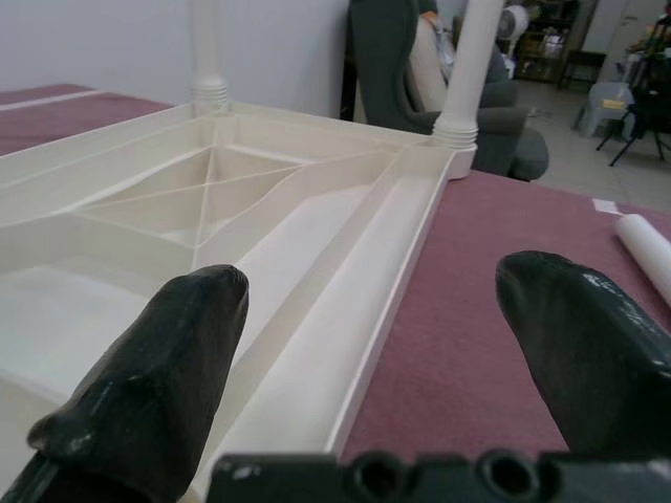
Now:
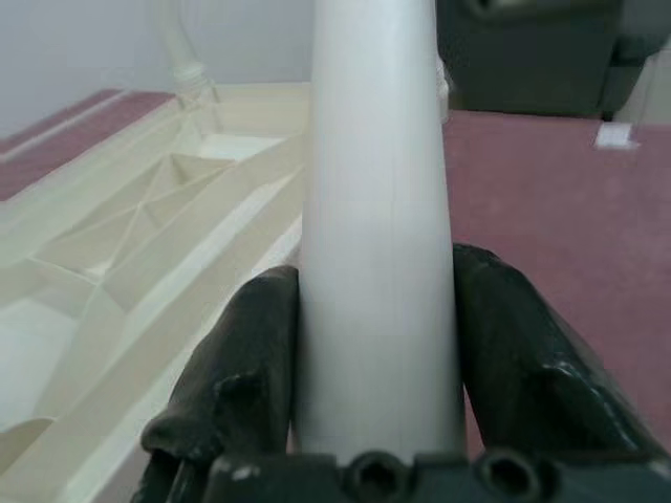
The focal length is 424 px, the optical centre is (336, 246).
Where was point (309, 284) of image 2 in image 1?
moved
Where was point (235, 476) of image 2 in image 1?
on the gripper
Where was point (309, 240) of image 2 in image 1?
moved
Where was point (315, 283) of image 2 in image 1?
moved
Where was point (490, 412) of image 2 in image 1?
on the gripper
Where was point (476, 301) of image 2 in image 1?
on the gripper
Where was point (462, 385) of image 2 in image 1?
on the gripper
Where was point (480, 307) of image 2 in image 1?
on the gripper
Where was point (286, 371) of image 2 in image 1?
on the gripper
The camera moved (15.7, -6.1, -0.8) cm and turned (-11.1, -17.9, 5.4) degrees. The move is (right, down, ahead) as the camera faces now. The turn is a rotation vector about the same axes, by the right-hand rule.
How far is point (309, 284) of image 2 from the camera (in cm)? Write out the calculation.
In image 1: it moved, so can't triangulate
Estimated depth ≈ 8.3 cm
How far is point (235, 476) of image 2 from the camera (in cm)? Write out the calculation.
In image 1: it moves with the camera, so can't triangulate
Estimated depth ≈ 5.5 cm
